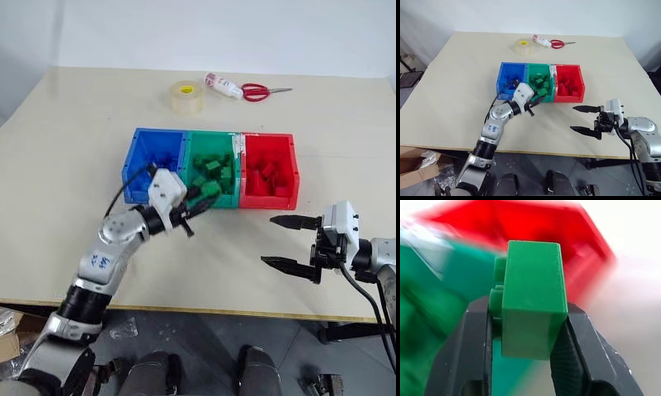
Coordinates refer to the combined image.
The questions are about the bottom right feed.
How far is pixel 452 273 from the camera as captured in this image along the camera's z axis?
0.720ft

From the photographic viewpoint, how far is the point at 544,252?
0.09 metres

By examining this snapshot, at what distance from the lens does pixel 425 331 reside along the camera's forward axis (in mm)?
215

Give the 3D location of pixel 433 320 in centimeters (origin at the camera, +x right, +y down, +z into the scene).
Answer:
(-8.7, 2.0, 21.8)

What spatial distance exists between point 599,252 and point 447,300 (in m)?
0.16

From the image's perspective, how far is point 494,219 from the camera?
332 millimetres

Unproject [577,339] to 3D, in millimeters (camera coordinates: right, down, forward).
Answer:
(12, 11, 68)

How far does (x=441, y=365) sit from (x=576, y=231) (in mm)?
237

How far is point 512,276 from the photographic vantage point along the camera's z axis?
82 millimetres

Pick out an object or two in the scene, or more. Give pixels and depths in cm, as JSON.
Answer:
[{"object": "small green studded block", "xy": [532, 298], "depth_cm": 7.7}]

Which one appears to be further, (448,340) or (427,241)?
(427,241)

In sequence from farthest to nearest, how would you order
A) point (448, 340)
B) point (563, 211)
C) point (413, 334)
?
point (563, 211), point (413, 334), point (448, 340)

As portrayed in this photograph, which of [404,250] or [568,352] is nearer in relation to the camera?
[568,352]

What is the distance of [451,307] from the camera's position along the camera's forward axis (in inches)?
8.83

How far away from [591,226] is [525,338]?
0.681 feet

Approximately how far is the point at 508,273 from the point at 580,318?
0.090ft

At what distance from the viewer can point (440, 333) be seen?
213 millimetres

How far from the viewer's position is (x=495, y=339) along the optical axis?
0.279 feet
